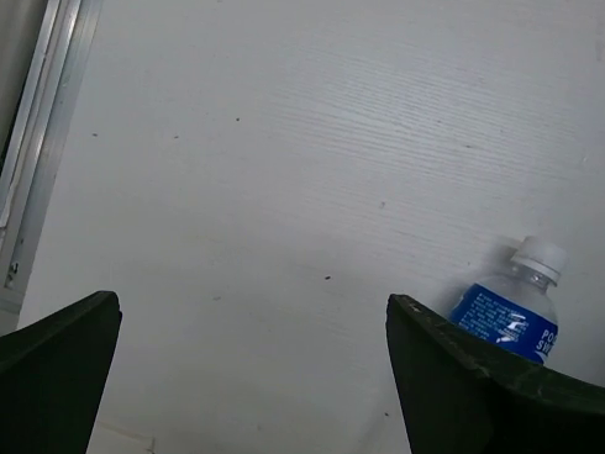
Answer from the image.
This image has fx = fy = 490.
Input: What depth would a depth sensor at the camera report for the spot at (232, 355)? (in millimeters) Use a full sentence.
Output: In camera coordinates, the spot at (232, 355) has a depth of 366 millimeters.
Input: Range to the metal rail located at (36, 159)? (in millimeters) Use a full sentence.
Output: Judging by eye, the metal rail located at (36, 159) is 399 millimeters from the camera.
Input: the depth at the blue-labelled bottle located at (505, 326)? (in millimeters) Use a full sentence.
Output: Along the camera's viewing axis, the blue-labelled bottle located at (505, 326) is 301 millimeters out.
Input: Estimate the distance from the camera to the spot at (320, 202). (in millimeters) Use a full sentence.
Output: The camera's distance to the spot at (320, 202) comes out to 368 millimeters.
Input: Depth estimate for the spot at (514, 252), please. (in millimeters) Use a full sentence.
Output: Judging by eye, the spot at (514, 252) is 361 millimeters from the camera.
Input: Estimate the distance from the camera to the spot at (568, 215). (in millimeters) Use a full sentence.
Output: From where the picture was taken, the spot at (568, 215) is about 361 millimeters away.
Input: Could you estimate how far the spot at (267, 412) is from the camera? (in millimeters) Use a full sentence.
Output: Relative to the camera, the spot at (267, 412) sits at a depth of 364 millimeters.
